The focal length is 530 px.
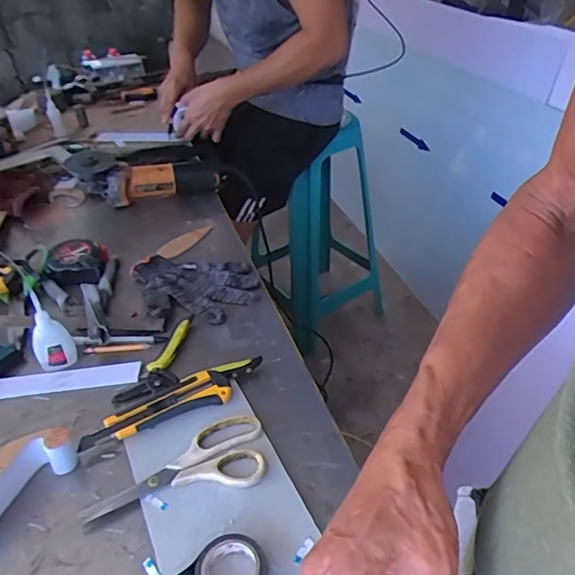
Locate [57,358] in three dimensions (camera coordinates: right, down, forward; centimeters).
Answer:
(-28.5, 8.8, 65.7)

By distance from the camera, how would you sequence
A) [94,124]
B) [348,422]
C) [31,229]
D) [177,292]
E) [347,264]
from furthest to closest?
[347,264] > [348,422] > [94,124] > [31,229] > [177,292]

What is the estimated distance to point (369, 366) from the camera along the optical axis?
67.97 inches

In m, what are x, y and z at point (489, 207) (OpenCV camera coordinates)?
(0.784, -0.312, 2.058)

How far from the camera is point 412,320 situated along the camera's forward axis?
1943 millimetres

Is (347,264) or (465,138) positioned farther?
(347,264)

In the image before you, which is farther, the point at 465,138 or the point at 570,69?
the point at 465,138

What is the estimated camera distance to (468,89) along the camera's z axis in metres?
1.84

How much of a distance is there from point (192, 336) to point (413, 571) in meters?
0.48

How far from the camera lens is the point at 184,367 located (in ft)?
2.11

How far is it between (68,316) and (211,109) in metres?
0.60

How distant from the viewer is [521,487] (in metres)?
0.28

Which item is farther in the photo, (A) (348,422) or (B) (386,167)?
(B) (386,167)

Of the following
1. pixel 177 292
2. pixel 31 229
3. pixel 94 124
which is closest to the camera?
pixel 177 292

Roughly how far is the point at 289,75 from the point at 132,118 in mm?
452

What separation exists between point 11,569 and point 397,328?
5.085ft

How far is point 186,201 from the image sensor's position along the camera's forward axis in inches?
39.85

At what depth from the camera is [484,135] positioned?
1.95m

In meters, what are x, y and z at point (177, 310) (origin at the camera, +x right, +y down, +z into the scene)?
(-0.153, 0.032, 0.737)

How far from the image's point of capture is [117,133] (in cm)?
122.1

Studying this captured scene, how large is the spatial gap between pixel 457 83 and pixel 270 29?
873mm

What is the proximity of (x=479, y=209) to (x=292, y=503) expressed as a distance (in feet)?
5.86

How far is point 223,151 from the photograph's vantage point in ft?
3.76
